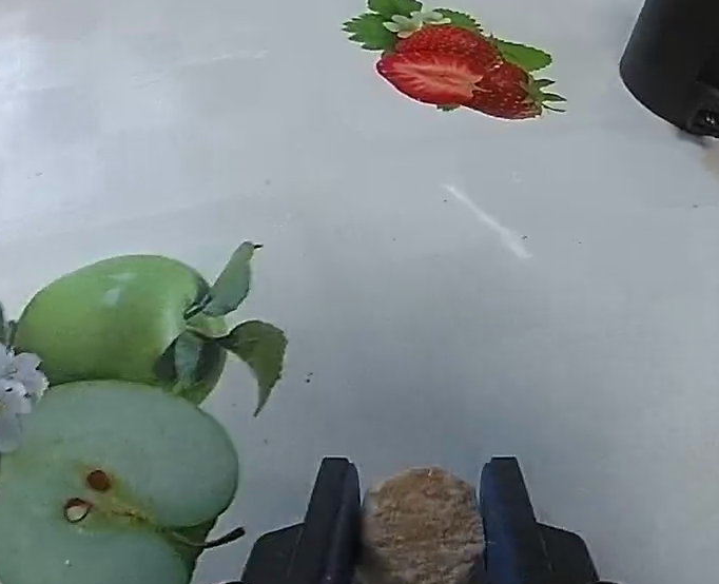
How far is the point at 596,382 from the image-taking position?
0.152 m

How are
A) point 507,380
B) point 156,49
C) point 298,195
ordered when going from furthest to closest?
point 156,49 > point 298,195 > point 507,380

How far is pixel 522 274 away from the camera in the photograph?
0.559 ft

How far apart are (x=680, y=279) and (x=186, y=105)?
16.2 cm

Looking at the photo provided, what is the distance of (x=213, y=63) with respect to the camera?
8.29 inches

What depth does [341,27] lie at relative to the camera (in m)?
0.233

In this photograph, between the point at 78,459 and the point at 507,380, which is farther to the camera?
the point at 507,380

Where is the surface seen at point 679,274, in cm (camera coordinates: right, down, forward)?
(9.6, -0.6, 17.8)

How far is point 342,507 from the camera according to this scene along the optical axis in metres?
0.103

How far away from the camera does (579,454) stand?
14.0 cm

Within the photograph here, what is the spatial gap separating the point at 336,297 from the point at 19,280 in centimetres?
8.2

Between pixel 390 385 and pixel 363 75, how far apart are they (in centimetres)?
11.8

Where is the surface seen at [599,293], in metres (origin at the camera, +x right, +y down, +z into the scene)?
(0.065, 0.000, 0.170)

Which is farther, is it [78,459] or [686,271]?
[686,271]

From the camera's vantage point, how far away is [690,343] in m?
0.163

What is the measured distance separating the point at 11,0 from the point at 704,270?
0.944ft

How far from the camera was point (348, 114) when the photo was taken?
0.201 meters

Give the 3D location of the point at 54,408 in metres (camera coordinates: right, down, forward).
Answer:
(-0.069, 0.025, 0.133)

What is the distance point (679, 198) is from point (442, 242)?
9.1 centimetres

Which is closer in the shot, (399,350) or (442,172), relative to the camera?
(399,350)

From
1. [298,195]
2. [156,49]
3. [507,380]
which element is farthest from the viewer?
[156,49]

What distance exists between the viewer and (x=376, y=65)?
8.65 inches

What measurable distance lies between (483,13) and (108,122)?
0.160m
